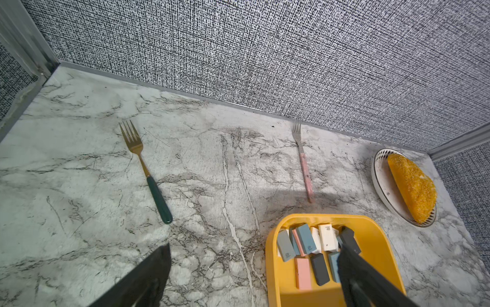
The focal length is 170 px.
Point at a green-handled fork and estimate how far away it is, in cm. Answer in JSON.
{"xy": [131, 136], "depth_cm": 31.4}
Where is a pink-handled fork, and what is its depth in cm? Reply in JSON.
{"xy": [296, 128], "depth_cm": 46.0}
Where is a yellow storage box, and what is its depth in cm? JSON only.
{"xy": [284, 294], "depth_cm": 28.6}
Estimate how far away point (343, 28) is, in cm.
32.7
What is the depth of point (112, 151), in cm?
29.8
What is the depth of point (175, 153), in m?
0.331
